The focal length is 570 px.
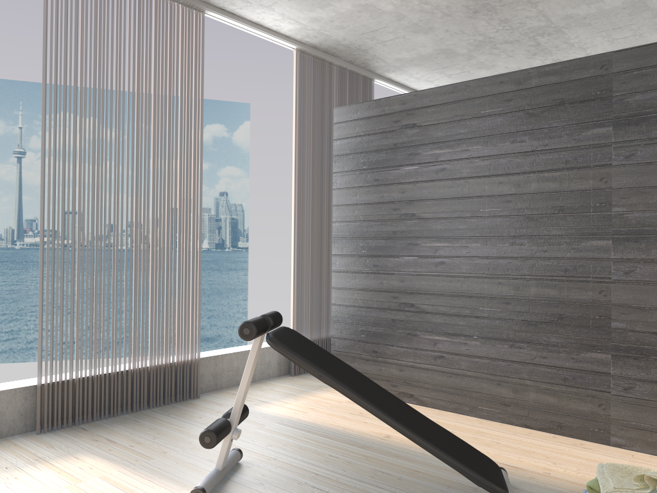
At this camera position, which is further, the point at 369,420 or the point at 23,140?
the point at 23,140

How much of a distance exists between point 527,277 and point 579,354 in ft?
1.70

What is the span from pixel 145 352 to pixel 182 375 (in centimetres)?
38

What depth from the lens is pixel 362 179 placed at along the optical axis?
165 inches

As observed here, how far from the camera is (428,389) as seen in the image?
381 centimetres

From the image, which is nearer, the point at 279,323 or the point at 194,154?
the point at 279,323

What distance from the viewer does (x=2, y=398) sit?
10.2 ft

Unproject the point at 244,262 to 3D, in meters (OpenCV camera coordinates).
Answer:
(-4.98, 0.97, 33.59)

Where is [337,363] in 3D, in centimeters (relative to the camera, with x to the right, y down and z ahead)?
(4, 52, 253)

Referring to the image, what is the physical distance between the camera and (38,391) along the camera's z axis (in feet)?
10.4

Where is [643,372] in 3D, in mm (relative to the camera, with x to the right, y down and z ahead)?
(1650, 660, 2977)

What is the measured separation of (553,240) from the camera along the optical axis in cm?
329

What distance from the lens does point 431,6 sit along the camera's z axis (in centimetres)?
400

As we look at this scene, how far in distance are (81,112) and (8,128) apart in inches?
1209

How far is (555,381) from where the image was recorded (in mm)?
3268

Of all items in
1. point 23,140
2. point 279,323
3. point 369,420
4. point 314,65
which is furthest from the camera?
point 23,140

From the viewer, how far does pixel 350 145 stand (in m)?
4.27

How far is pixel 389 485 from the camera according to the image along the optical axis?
8.28 ft

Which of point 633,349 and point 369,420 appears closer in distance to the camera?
point 633,349

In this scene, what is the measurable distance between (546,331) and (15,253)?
31.6 meters

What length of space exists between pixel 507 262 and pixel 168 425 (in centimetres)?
225

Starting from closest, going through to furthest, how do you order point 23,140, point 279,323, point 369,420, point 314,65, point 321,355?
point 321,355, point 279,323, point 369,420, point 314,65, point 23,140

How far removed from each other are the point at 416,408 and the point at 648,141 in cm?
212
